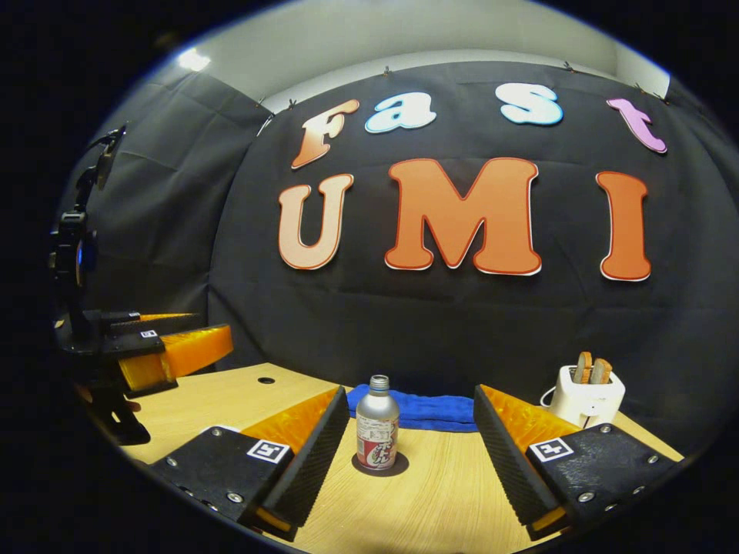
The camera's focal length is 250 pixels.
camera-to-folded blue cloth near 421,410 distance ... 0.395 metres
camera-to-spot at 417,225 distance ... 0.497 metres
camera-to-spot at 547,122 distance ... 0.383 metres
